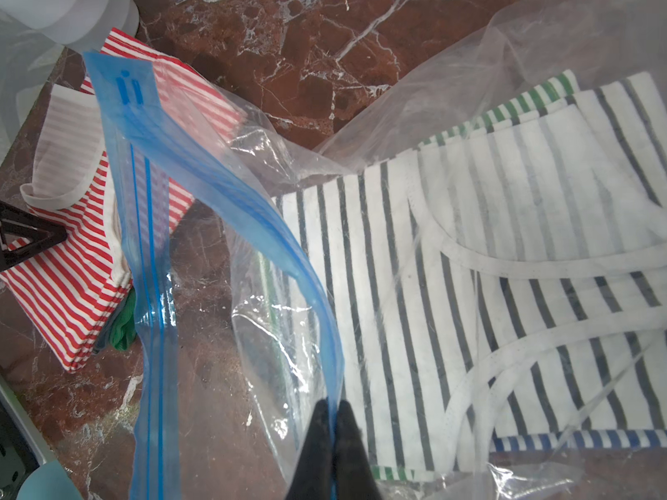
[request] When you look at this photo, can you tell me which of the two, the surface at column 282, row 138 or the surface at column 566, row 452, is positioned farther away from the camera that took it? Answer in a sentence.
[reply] Comparing how far the surface at column 282, row 138 and the surface at column 566, row 452 are from the camera, the farther is the surface at column 282, row 138.
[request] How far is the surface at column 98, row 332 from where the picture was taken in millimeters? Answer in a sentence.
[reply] The camera sees the surface at column 98, row 332 at a depth of 274 mm.
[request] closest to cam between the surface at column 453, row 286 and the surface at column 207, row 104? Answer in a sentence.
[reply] Looking at the surface at column 453, row 286 and the surface at column 207, row 104, what sits nearer the lens is the surface at column 453, row 286.
